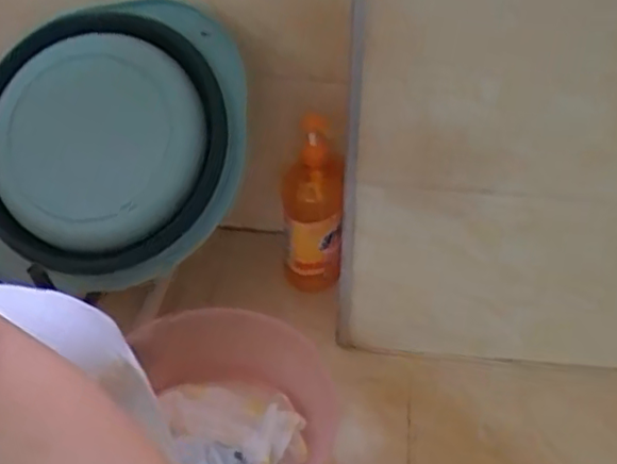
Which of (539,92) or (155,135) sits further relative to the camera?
(155,135)

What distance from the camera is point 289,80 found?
0.918 metres

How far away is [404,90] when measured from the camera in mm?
680

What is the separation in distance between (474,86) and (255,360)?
1.392 ft

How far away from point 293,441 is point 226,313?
17.1cm

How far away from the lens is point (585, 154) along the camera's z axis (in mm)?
721

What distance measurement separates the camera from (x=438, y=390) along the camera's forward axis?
891 millimetres

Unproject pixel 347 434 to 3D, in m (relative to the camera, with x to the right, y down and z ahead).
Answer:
(0.046, 0.240, 0.808)

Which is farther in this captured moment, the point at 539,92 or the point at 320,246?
the point at 320,246

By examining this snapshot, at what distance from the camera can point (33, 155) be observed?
0.844 metres

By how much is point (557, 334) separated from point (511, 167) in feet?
0.883

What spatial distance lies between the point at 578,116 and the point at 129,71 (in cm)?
53.5

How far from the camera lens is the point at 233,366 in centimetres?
85.7

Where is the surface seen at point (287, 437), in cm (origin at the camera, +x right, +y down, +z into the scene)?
(-2.4, 23.7, 78.6)

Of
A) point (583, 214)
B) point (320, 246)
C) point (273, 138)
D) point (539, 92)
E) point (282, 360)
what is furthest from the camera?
point (273, 138)

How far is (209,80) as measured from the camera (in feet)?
2.703

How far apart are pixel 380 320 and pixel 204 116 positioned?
1.143ft

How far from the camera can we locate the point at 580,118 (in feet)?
2.304

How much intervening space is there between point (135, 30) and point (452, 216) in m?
0.456

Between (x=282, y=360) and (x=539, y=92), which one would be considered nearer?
(x=539, y=92)

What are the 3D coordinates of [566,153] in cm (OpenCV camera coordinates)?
(27.8, -8.4, 71.9)

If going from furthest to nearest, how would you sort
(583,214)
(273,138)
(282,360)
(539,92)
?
(273,138) → (282,360) → (583,214) → (539,92)

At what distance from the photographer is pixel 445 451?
2.758 ft
